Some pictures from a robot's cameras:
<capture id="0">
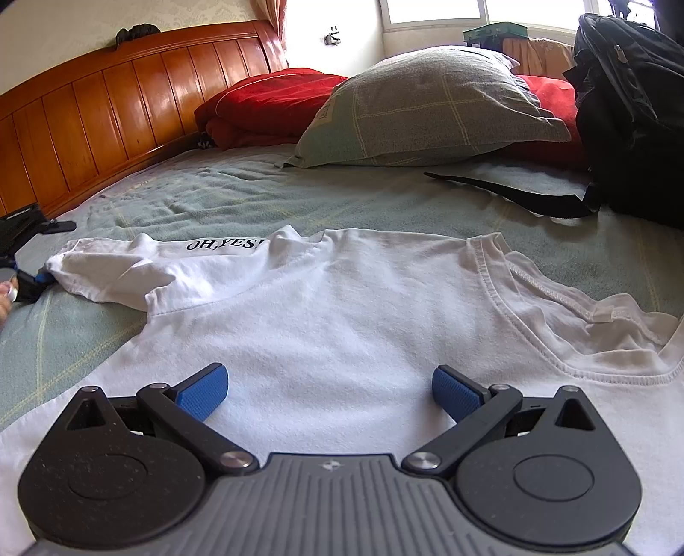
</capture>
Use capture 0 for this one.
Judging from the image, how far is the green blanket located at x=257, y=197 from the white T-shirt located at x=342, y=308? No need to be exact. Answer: About 28 cm
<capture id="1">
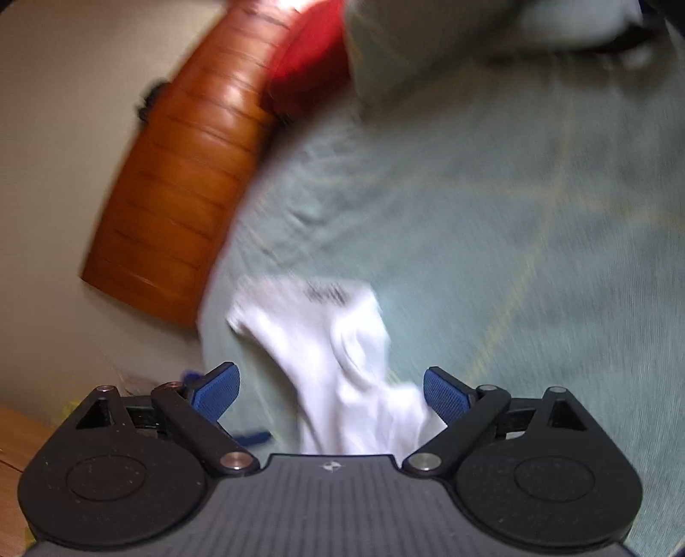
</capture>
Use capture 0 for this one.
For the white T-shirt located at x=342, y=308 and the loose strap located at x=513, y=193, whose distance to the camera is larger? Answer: The loose strap
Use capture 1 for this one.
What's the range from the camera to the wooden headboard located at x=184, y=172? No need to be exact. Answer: About 107 cm
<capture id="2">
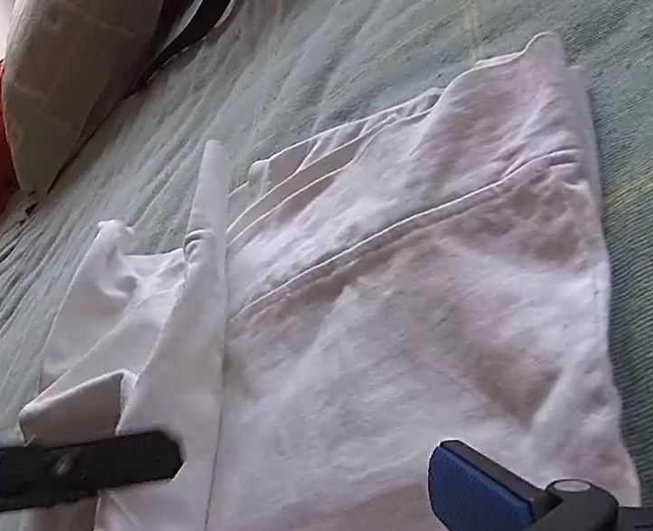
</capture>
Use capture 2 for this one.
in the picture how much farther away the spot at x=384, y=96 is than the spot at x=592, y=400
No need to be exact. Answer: About 16 cm
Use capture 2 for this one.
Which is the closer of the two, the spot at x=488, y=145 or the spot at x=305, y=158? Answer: The spot at x=488, y=145
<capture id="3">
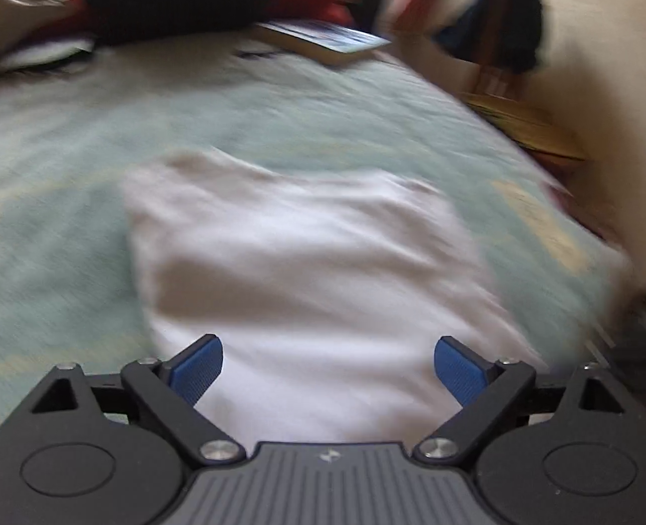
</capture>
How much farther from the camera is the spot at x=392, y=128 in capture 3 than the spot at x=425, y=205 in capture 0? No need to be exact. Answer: 14 cm
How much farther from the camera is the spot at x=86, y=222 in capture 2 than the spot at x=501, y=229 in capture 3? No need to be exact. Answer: 26 cm
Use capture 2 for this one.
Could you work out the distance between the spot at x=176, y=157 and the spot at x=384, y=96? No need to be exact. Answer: About 24 cm
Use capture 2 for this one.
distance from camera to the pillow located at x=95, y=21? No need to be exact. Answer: About 75 cm
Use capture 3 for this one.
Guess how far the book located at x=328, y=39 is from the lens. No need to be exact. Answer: About 63 cm
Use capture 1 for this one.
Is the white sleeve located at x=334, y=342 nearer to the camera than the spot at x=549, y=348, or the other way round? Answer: The spot at x=549, y=348
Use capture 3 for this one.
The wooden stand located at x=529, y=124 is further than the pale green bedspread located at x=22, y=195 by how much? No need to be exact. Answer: About 87 cm
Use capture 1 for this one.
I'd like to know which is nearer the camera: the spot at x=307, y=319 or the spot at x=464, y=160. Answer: The spot at x=464, y=160
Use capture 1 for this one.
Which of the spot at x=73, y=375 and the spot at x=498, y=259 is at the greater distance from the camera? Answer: The spot at x=73, y=375
